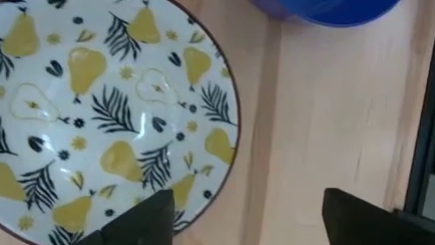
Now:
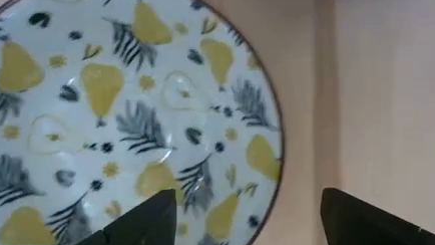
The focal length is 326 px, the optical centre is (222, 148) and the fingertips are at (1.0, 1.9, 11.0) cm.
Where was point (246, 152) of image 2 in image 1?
[206, 141]
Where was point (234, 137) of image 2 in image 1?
[194, 129]
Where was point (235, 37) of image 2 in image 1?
[215, 50]
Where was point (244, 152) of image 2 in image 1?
[203, 140]
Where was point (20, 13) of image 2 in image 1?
out of view
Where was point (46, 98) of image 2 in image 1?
[34, 69]
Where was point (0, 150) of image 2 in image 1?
out of view
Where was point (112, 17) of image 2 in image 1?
[117, 13]
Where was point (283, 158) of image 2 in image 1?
[236, 147]
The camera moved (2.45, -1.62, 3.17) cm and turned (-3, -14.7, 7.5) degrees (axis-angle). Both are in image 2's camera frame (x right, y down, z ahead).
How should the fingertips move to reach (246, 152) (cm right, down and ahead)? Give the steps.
Match in image 1: (206, 141)
Lens distortion: small
Without the rotation = (206, 141) rotated by (3, 14.7, -7.5) degrees = (289, 120)
Shift in x = 289 - 246 = 43 px
Pixels from centre = 289 - 222 = 67 px
Depth = (focal length * move right - pixels from centre * move ahead) / shift = (326 * 2.45 - 67 * 3.17) / 43 = (798.7 - 212.39) / 43 = 586.31 / 43 = 13.6 cm
Right of the camera = (x - centre x) * depth / focal length = (246 - 222) * 13.6 / 326 = 1.0 cm
Down from the camera = (y - centre y) * depth / focal length = (152 - 148) * 13.6 / 326 = 0.2 cm
From the fingertips = (right, down, depth) - fingertips = (1.0, 0.2, 13.6) - (1.0, 1.9, 11.0) = (0.0, -1.7, 2.6) cm
Between the fingers? no
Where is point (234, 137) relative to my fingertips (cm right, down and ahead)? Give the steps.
Match in image 1: (194, 129)
Lens distortion: small
Without the rotation = (194, 129) rotated by (3, 14.7, -7.5) degrees = (275, 110)
Shift in x = 275 - 234 = 41 px
Pixels from centre = 275 - 222 = 53 px
Depth = (focal length * move right - pixels from centre * move ahead) / shift = (326 * 2.45 - 53 * 3.17) / 41 = (798.7 - 168.01) / 41 = 630.69 / 41 = 15.4 cm
Right of the camera = (x - centre x) * depth / focal length = (234 - 222) * 15.4 / 326 = 0.6 cm
Down from the camera = (y - centre y) * depth / focal length = (137 - 148) * 15.4 / 326 = -0.5 cm
From the fingertips = (right, down, depth) - fingertips = (0.6, -0.5, 15.4) - (1.0, 1.9, 11.0) = (-0.4, -2.4, 4.4) cm
Between the fingers? no
